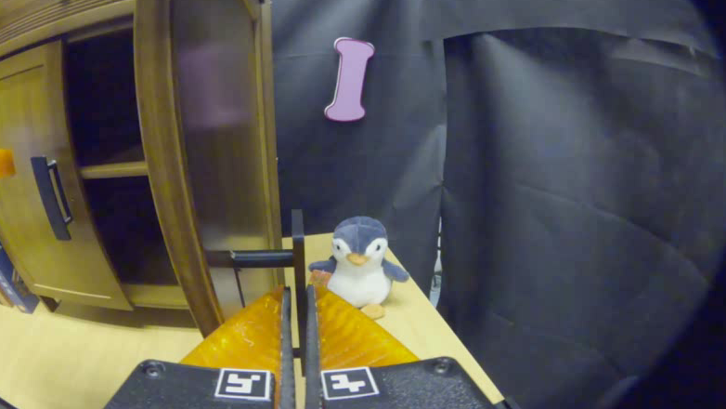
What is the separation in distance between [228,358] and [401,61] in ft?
3.722

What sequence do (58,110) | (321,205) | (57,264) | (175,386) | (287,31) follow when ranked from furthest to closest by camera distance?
(321,205)
(287,31)
(57,264)
(58,110)
(175,386)

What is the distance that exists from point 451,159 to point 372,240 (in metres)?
0.663

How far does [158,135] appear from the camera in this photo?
0.083 m

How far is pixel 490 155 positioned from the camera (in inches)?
31.06

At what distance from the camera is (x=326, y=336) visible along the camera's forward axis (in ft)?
0.329

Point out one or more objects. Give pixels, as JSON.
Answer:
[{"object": "open door", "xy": [181, 99]}]

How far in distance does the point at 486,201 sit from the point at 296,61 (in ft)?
2.580

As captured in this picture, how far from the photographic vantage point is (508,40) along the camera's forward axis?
594 mm

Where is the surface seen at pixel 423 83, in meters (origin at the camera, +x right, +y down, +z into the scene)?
(0.253, -0.506, 1.035)

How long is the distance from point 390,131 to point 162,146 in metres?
1.031

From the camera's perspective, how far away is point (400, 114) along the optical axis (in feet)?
3.447

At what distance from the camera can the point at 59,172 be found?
0.230m

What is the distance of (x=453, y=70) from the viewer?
2.891 feet

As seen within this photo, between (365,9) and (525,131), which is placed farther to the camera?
(365,9)

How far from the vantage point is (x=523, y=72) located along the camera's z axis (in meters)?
0.592

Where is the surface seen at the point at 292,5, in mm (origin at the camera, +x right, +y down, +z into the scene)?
(-202, -778, 793)

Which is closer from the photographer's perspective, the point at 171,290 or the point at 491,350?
the point at 171,290
